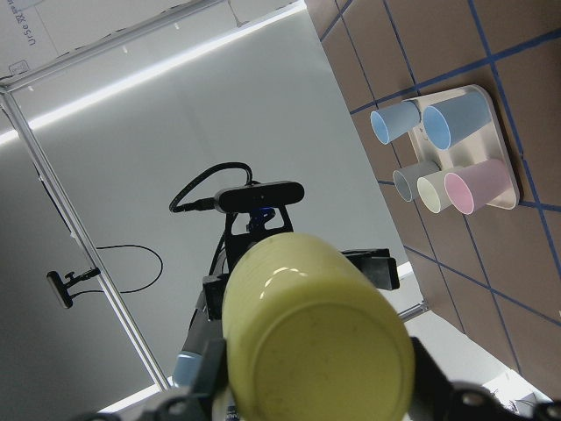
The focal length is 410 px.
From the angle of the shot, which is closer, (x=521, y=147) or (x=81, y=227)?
(x=521, y=147)

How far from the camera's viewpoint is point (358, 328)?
126 mm

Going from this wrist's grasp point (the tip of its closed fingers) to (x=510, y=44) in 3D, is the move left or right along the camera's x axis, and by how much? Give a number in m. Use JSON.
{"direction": "right", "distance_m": 0.293}

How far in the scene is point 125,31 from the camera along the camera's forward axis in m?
1.184

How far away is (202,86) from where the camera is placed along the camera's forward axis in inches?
91.92

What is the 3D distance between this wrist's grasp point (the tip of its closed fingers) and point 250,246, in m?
0.228

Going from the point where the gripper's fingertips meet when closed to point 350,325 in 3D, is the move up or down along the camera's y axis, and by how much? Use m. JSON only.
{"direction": "up", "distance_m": 0.022}

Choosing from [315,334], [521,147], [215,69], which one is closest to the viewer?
[315,334]

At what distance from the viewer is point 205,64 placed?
231.6 cm

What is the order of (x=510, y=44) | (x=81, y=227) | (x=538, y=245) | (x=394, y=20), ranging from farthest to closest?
1. (x=81, y=227)
2. (x=394, y=20)
3. (x=538, y=245)
4. (x=510, y=44)

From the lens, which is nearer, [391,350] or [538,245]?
[391,350]

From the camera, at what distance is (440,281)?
1.187m

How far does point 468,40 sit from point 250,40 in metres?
1.903

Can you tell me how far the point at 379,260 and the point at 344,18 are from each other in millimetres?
884

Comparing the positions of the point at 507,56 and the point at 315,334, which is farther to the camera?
the point at 507,56

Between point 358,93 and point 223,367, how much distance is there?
1.114 m

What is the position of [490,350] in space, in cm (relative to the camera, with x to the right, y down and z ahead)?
(54.3, 36.5, 106.2)

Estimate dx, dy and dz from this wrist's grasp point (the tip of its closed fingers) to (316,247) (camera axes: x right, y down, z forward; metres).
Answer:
(0.002, -0.042, 0.012)

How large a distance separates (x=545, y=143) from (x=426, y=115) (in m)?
0.180

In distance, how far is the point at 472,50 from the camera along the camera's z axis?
0.620m

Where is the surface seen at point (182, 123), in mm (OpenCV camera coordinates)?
(-575, -504, 2355)

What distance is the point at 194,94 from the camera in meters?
2.337

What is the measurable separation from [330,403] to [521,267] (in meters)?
0.761

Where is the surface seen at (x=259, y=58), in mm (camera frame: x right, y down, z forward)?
(-129, -876, 2346)

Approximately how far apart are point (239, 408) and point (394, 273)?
19.0 cm

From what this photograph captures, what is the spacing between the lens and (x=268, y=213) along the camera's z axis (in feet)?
1.404

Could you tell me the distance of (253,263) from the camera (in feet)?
0.569
